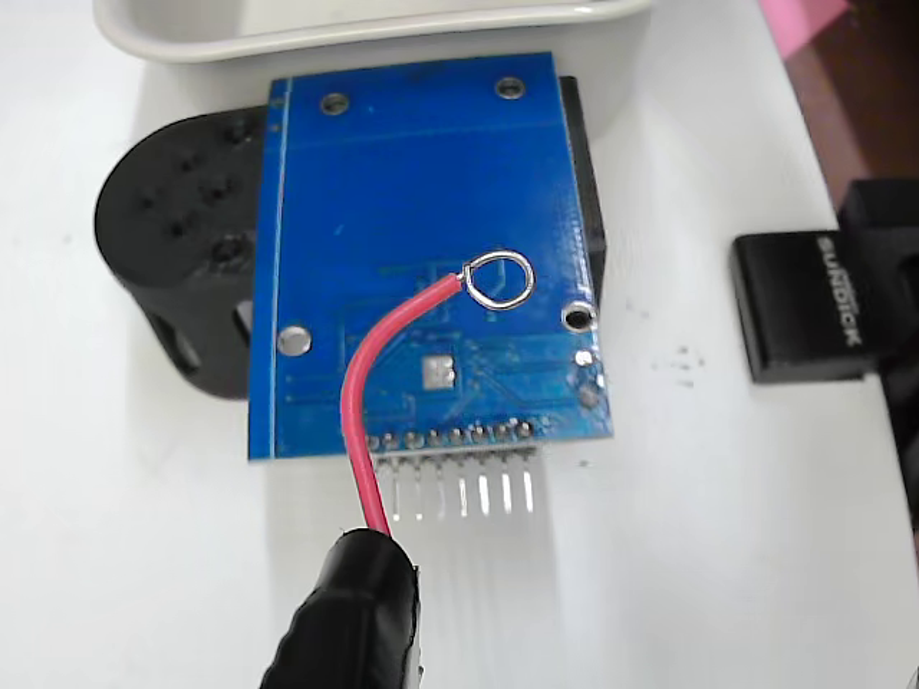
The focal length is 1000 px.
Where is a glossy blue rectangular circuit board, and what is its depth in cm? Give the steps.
Pixel: (432, 172)
Edge pixels: (256, 271), (583, 243)
Span in the image = sqrt((583 - 256)**2 + (271 - 243)**2) = 328 px
Real span ~ 8.7 cm
Depth = focal length * real span / span in the image = 1000 * 8.7 / 328 = 26.5 cm
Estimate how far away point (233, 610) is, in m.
0.286
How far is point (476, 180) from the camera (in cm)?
27.1
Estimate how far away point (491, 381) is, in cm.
23.9
